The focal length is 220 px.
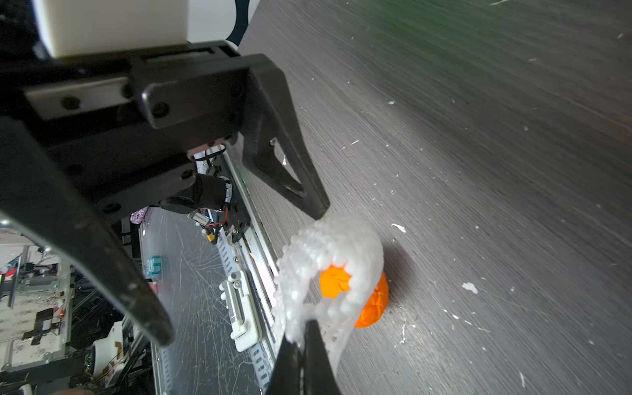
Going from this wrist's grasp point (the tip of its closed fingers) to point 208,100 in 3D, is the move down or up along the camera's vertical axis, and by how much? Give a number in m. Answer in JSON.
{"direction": "up", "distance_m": 0.098}

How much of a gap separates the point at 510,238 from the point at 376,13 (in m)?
0.282

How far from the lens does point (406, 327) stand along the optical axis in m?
0.223

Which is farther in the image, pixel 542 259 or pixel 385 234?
pixel 385 234

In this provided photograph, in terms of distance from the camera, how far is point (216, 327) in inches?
17.85

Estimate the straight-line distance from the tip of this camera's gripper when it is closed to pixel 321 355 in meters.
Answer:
0.026

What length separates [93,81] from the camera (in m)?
0.089

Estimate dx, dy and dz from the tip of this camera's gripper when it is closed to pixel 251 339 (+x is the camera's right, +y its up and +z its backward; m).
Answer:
(-0.085, -0.160, -0.261)

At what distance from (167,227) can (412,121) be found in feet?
2.436

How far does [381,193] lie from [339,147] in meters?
0.085

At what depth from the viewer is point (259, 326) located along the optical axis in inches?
14.11

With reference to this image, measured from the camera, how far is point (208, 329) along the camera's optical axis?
0.475 meters

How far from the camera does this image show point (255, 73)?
0.120m

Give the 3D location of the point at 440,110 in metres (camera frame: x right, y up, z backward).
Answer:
(0.137, 0.083, -0.222)

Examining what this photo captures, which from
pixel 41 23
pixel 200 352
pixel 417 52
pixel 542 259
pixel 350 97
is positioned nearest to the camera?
pixel 41 23

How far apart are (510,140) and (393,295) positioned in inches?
6.63

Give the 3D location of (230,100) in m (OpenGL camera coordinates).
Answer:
(-0.041, 0.052, -0.124)

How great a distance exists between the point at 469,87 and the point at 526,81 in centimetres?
3.9

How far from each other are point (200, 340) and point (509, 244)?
0.567 meters

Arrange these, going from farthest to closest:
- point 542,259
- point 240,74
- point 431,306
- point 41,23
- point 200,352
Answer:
point 200,352 > point 431,306 > point 542,259 > point 240,74 > point 41,23

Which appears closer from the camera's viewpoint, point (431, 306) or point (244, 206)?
point (431, 306)

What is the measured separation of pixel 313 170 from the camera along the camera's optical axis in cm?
12.2

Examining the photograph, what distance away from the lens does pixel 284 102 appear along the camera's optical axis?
0.125 metres

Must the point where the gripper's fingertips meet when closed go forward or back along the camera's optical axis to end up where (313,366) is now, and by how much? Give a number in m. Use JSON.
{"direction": "back", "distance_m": 0.030}

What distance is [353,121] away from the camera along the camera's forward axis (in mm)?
290

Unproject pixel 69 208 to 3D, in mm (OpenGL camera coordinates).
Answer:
(-76, -3, -72)
